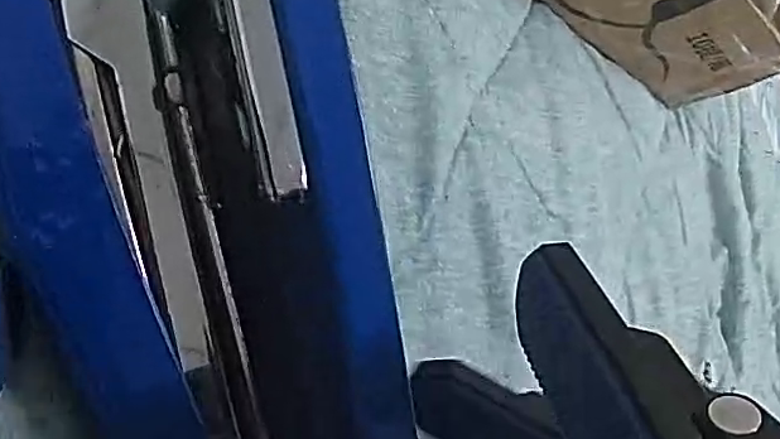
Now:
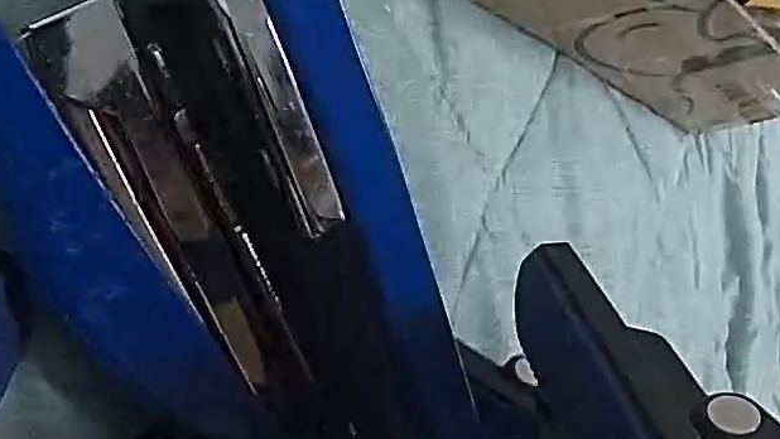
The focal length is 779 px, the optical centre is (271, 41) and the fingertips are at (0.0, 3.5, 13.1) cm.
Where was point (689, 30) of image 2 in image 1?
out of view
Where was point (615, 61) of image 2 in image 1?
[588, 7]
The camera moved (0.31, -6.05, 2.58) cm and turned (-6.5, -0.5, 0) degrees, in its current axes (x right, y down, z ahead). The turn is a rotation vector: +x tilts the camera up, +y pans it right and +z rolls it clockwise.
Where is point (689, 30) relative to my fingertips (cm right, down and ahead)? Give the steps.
Same point in image 1: out of view, so can't triangulate
Depth by eye ≈ 25.7 cm
Right of the camera ≈ 15.4 cm
Down from the camera ≈ -0.4 cm
From the fingertips = (right, down, depth) − fingertips = (15.4, -0.4, 25.7) − (0.0, 3.5, 13.1) = (15.4, -3.9, 12.6) cm
Between the fingers? no
